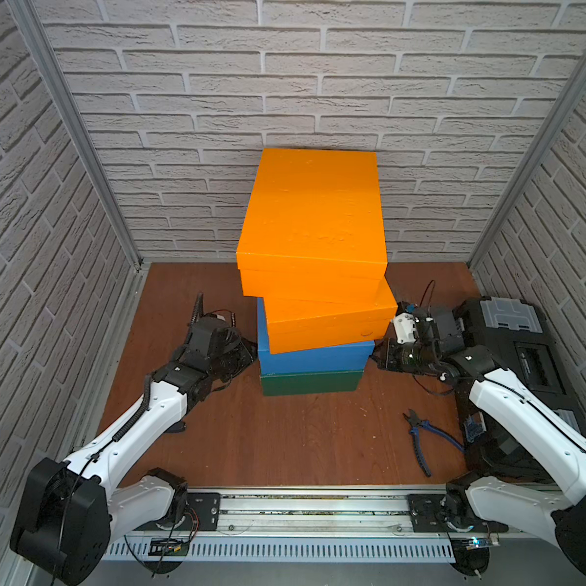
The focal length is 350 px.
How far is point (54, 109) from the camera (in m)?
0.83
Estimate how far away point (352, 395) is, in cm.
93.7
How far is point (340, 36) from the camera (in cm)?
75.6
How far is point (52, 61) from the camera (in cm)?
77.9
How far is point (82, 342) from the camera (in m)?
0.95
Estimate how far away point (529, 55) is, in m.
0.78
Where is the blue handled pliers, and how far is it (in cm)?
(416, 423), 87.2 cm
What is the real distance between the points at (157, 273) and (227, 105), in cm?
59.8
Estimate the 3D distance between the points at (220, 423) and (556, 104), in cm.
113.3
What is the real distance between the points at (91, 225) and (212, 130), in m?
0.43
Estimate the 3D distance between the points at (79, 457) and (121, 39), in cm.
82.6
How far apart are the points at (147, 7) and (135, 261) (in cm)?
74.2
